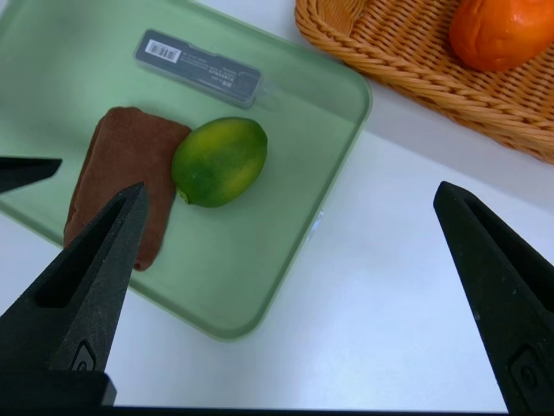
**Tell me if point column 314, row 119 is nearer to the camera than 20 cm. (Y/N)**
N

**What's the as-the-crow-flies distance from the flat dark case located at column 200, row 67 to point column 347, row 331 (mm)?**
273 mm

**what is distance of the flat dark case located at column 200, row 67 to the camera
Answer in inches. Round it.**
14 in

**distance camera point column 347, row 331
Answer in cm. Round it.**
32 cm

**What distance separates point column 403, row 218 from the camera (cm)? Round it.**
34 cm

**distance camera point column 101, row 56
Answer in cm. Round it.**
37 cm

